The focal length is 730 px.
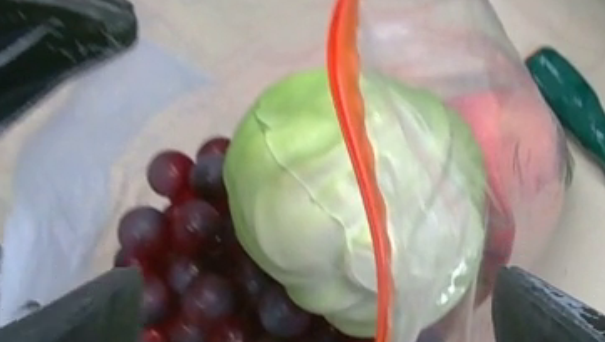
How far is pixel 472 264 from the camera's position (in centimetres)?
24.0

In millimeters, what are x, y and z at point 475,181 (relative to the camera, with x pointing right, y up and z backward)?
(58, -3, -241)

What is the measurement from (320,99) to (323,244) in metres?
0.048

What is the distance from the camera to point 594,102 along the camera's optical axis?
0.382 m

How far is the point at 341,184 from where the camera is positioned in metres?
0.224

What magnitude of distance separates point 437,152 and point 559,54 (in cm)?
19.7

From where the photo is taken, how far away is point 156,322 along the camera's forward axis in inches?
11.22

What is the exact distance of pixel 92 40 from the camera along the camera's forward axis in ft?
0.703

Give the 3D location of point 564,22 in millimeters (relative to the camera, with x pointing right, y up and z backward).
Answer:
(156, 89, -421)

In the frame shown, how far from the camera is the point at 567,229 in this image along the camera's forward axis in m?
0.389

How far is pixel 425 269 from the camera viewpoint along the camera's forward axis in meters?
0.225

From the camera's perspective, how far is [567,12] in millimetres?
422

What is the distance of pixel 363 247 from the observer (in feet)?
0.727

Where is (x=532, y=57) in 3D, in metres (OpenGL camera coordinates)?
(0.127, 0.063, -0.393)

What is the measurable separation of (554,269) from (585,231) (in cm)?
2.7
